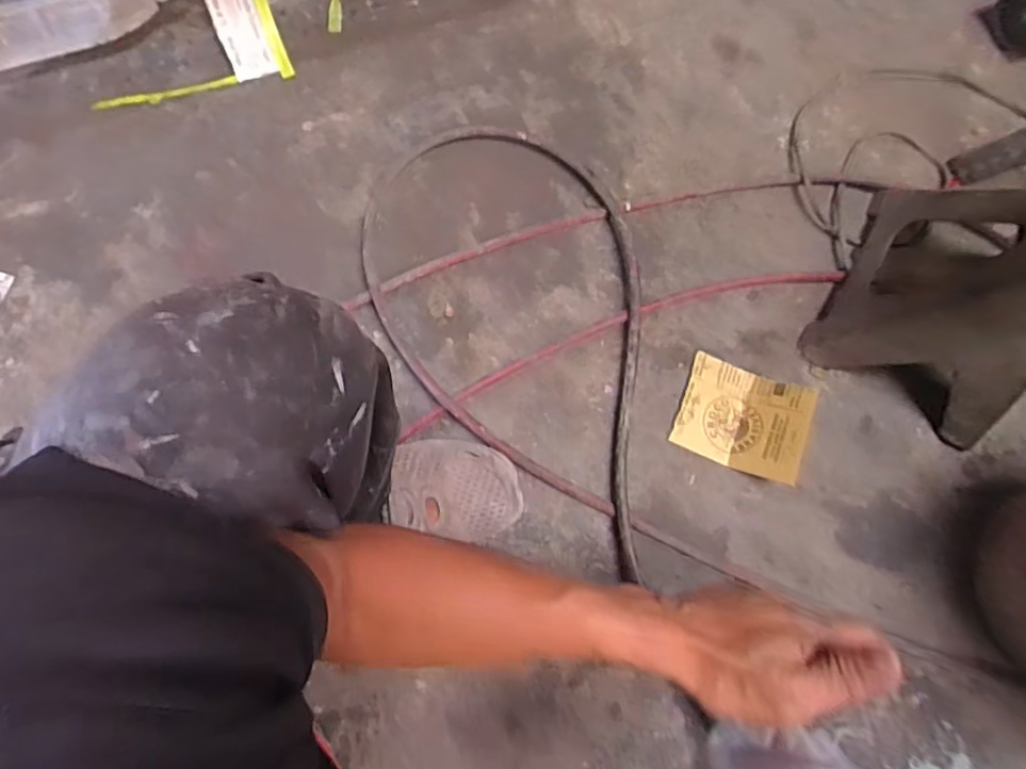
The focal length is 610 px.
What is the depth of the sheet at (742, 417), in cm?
69.0
